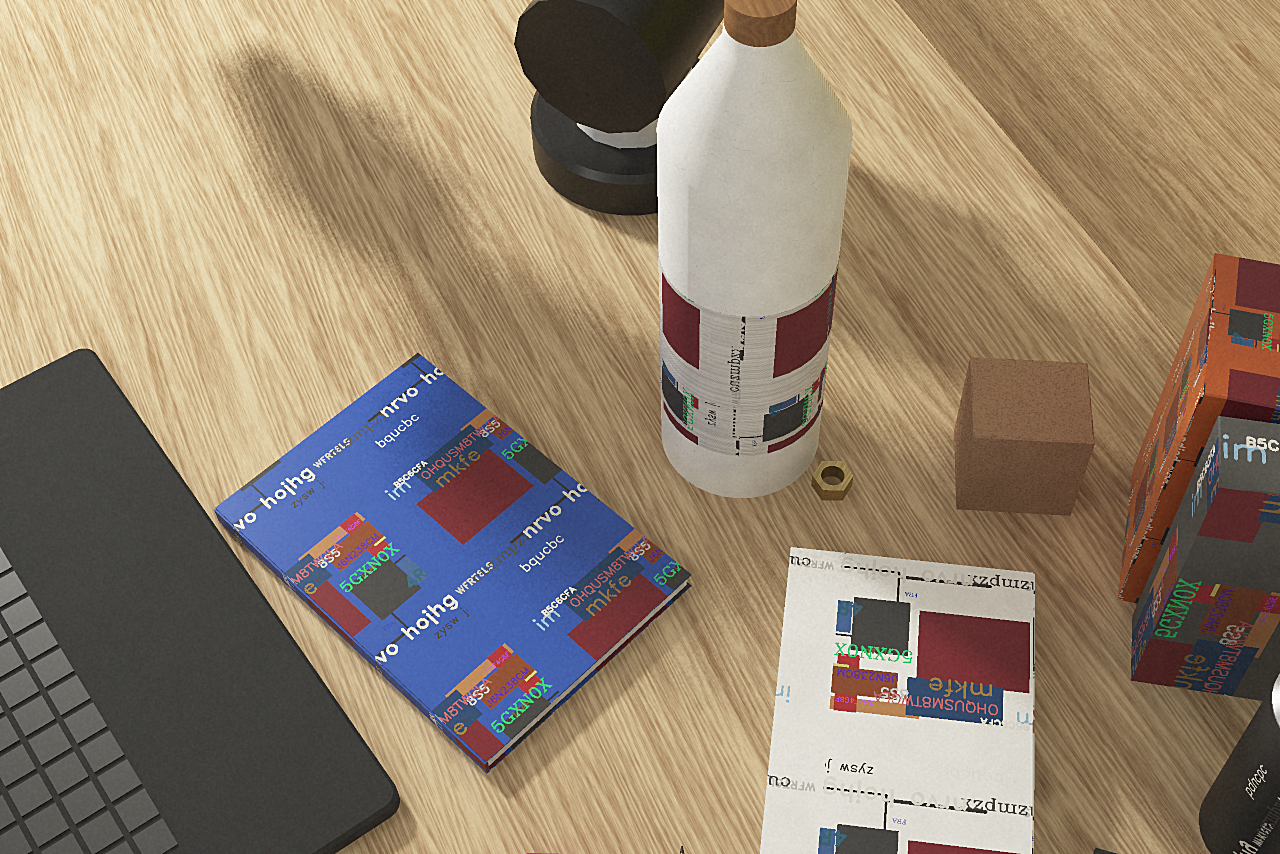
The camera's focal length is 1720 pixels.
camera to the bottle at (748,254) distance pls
Roughly 773 mm.

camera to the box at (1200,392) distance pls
Roughly 751 mm.

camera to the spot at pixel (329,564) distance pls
Roughly 901 mm.

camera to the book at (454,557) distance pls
Roughly 902 mm.

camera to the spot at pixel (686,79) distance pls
Roughly 759 mm.

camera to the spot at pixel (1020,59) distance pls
Roughly 2122 mm.

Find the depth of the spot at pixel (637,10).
Roughly 944 mm.

